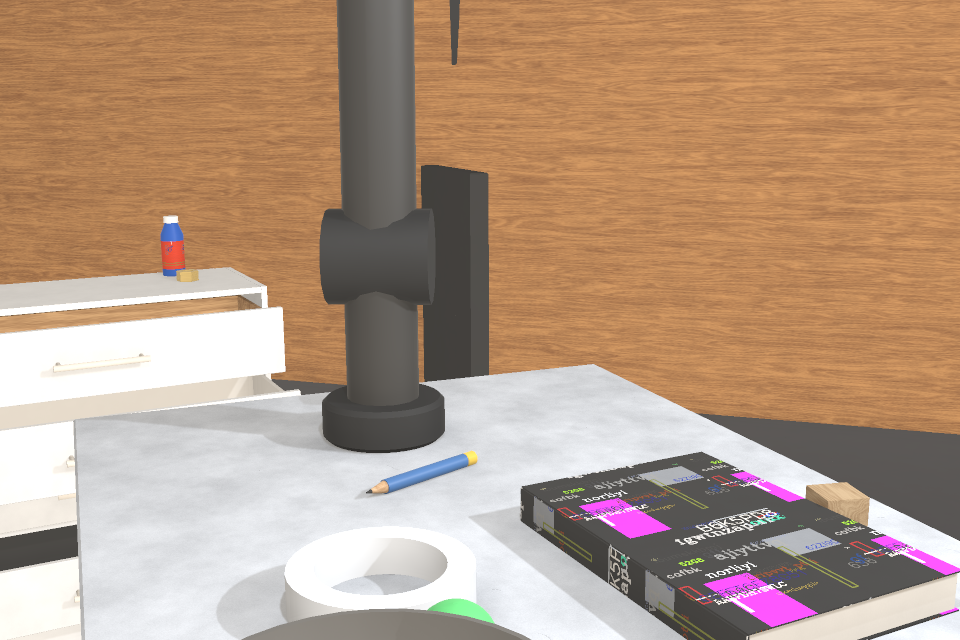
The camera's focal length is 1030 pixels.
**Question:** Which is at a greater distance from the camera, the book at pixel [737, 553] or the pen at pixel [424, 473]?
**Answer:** The pen.

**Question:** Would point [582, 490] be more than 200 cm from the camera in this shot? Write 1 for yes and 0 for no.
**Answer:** 0

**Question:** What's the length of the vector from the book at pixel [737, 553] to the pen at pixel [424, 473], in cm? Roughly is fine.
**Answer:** About 26 cm.

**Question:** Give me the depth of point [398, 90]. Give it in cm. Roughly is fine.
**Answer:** About 82 cm.

